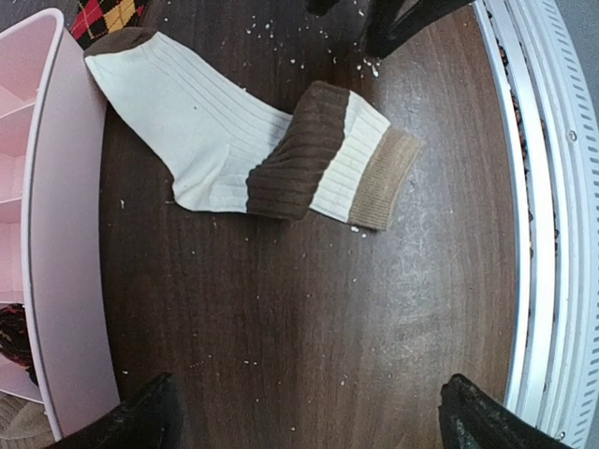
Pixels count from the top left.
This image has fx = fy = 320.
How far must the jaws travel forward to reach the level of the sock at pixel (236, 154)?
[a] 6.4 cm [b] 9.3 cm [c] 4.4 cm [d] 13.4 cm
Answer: d
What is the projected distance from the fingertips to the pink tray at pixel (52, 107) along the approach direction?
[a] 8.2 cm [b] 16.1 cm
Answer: a
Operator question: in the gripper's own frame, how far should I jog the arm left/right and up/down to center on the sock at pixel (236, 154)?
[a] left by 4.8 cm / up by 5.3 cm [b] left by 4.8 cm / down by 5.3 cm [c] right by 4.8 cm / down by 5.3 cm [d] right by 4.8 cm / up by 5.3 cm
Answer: a
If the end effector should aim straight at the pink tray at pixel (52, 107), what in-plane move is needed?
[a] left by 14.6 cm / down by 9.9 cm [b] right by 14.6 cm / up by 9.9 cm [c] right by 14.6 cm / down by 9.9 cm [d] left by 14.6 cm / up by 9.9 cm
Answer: d
